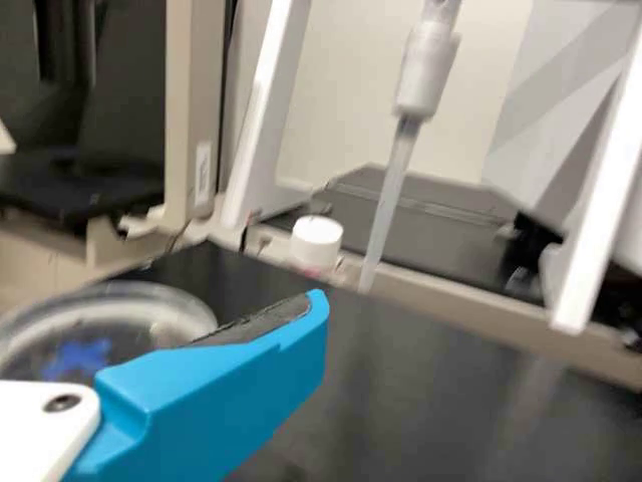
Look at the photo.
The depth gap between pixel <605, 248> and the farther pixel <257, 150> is 5 in.
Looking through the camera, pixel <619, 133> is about 12 in away.
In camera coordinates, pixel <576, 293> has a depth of 12 in.
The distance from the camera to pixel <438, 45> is 13 in.
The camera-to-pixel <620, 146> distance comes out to 12 in.
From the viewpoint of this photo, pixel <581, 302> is 12 in away.
